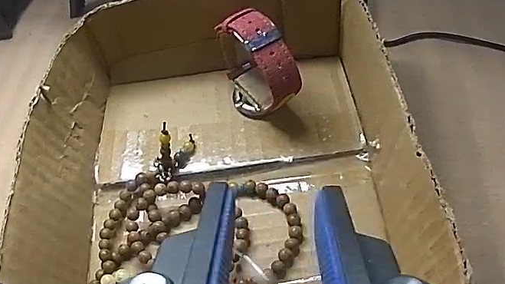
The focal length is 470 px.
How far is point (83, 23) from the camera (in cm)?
26.9
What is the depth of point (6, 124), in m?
0.303
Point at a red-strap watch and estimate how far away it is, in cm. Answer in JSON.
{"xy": [260, 64], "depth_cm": 23.8}
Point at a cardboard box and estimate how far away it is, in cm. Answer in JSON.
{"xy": [141, 64], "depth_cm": 30.1}
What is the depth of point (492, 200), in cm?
23.1
